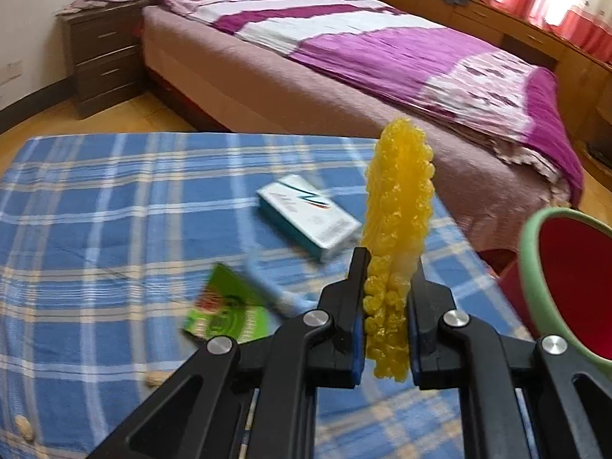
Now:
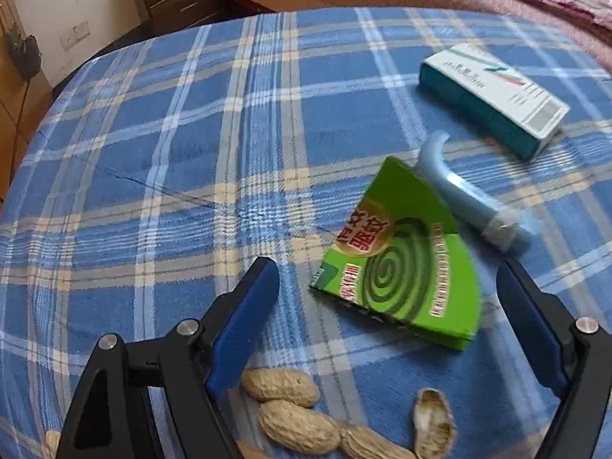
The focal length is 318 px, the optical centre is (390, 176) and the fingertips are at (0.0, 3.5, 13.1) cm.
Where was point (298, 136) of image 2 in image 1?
[178, 240]
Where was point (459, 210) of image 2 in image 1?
[262, 293]
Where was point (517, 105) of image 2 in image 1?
[315, 224]
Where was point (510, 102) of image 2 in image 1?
[310, 222]
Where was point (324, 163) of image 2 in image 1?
[191, 259]
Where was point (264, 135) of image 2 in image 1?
[158, 237]
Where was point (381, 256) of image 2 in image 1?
[217, 315]
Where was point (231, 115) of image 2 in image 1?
[138, 219]
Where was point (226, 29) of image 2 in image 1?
[136, 140]
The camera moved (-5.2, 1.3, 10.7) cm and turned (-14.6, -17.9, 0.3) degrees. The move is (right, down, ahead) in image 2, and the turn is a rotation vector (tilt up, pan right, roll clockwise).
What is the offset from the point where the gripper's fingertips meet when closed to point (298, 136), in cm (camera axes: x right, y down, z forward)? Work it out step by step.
In image 1: (178, 240)
Lens distortion: too large to triangulate
Estimated depth ≈ 16.9 cm
Right of the camera ≈ -5.1 cm
Down from the camera ≈ -2.2 cm
Offset = (right, down, depth) - fingertips = (-5.1, -2.2, 16.9) - (0.0, 3.5, 13.1) = (-5.1, -5.7, 3.8) cm
Between the fingers? no
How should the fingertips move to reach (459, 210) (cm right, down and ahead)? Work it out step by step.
In image 1: (262, 293)
Lens distortion: too large to triangulate
Estimated depth ≈ 13.7 cm
Right of the camera = (x - centre x) * depth / focal length = (459 - 390) * 13.7 / 318 = 3.0 cm
Down from the camera = (y - centre y) * depth / focal length = (210 - 176) * 13.7 / 318 = 1.5 cm
Offset = (right, down, depth) - fingertips = (3.0, 1.5, 13.7) - (0.0, 3.5, 13.1) = (3.0, -2.0, 0.6) cm
Between the fingers? maybe
